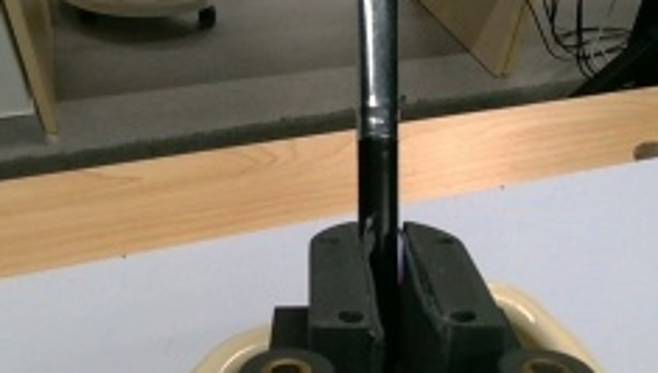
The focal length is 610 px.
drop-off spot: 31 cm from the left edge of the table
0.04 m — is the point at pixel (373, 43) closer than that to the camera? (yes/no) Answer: no
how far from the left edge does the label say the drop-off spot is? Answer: the label says it's 31 cm from the left edge.
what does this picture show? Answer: a black gripper is holding a thin upright rod, black lower down and shiny silver higher up, over a pale table with a wood edge.
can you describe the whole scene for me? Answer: two dark gripper jaws at the bottom are closed around an upright black and silver rod, with a cream rounded shape behind them. below is a pale tabletop with a light wood edge. past it there's a grey floor with wooden furniture panels, a caster wheel and some tangled black cables.
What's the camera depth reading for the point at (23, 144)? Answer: 1.296 m
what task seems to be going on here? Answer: gripping a thin rod-like object
